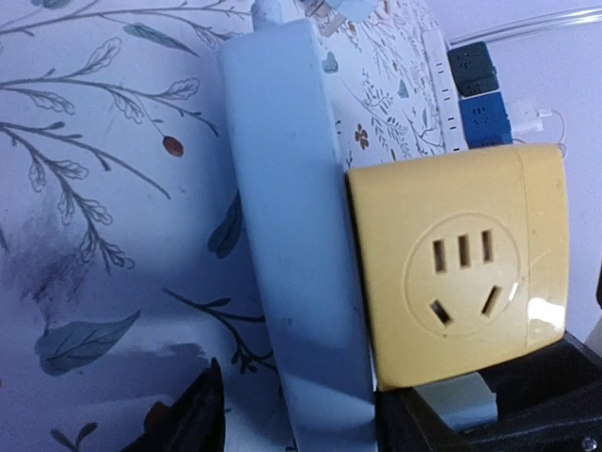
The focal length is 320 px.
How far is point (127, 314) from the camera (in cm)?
7.8
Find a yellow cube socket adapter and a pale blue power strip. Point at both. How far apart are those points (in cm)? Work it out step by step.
Yellow cube socket adapter: at (463, 233), depth ≈ 6.6 cm
Pale blue power strip: at (280, 124), depth ≈ 7.4 cm
Gap across the image ≈ 4.9 cm
Depth gap = 7.4 − 6.6 = 0.8 cm
Distance = √(gap across the image² + depth gap²) = √(4.9² + 0.8²) = 5.0 cm
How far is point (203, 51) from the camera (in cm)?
10.5
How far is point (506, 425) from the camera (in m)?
0.075
